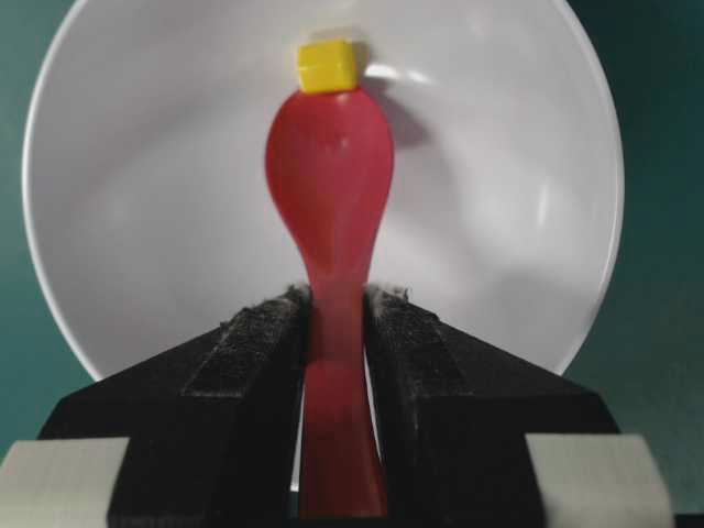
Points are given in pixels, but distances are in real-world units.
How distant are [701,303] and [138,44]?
0.181m

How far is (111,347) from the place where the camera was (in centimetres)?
19.8

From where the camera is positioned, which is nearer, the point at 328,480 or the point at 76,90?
the point at 328,480

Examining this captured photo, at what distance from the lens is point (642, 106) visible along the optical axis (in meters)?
0.213

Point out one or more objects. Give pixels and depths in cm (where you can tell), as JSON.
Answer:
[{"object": "white bowl", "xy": [144, 220], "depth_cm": 21.1}, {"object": "pink-red spoon", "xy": [331, 187]}, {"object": "yellow hexagonal prism block", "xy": [327, 66], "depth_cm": 18.9}]

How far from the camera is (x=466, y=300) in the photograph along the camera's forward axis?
0.691ft

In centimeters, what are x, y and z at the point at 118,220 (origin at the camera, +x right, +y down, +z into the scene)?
(-6.6, -1.6, 20.5)

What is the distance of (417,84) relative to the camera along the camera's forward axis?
0.208m

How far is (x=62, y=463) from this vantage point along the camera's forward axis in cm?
7.7

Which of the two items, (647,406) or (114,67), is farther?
(647,406)

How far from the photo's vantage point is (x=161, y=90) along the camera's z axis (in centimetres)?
20.3

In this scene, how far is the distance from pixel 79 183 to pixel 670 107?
0.171 m

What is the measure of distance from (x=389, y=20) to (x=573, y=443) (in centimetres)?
14.8

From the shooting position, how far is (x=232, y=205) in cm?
22.6

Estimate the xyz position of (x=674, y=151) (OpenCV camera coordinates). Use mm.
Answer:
(98, -37, 213)

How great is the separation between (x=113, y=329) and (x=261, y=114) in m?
0.078

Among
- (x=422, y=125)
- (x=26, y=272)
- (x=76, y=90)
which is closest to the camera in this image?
(x=76, y=90)

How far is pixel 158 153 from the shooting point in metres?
0.211
